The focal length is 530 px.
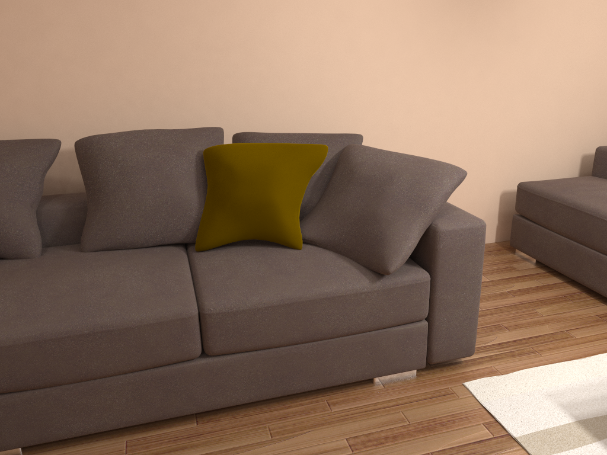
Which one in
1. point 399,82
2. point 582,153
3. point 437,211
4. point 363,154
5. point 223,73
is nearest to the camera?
point 437,211

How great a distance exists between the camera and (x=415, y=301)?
2341 millimetres

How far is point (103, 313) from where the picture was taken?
202cm

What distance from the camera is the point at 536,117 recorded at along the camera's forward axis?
3.92 metres

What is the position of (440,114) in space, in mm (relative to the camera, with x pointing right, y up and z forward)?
(961, 794, 3697)

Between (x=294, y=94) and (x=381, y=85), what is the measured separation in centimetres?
60

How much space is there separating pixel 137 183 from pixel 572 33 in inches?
127

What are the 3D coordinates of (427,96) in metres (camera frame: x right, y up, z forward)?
(0.85, 0.91, 3.63)

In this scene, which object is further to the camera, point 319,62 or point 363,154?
point 319,62

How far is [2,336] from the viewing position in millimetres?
1904

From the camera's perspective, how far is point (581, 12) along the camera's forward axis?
12.3 feet

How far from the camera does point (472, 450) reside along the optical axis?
2048 millimetres

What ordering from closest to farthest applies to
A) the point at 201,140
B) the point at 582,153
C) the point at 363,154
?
the point at 363,154
the point at 201,140
the point at 582,153

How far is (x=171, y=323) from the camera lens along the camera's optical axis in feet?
6.74

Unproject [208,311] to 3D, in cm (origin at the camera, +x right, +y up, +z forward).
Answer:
(-38, -33, 209)

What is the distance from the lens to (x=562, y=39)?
3.78 metres

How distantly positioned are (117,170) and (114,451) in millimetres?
1306

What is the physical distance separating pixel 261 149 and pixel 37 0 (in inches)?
58.7

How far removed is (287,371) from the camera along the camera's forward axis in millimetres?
2275

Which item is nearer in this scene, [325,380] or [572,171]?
[325,380]

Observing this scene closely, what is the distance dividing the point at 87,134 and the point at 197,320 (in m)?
1.61

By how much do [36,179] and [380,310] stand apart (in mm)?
1847
